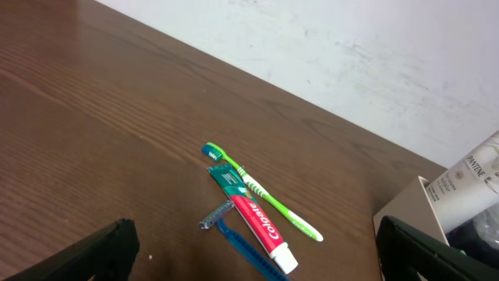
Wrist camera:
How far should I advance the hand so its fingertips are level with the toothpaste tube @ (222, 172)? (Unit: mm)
189 mm

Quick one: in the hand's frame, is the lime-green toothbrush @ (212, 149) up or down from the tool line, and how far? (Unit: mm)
86 mm down

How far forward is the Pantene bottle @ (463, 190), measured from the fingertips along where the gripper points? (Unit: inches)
5.3 in

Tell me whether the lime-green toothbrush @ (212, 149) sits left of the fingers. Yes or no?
yes

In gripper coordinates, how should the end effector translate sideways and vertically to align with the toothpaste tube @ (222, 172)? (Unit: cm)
3.5 cm left / 9.7 cm down

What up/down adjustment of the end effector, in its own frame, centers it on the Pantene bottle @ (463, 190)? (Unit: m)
0.084 m down

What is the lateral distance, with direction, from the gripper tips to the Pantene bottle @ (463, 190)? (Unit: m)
0.214 m right

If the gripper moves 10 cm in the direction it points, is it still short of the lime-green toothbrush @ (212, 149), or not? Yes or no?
yes

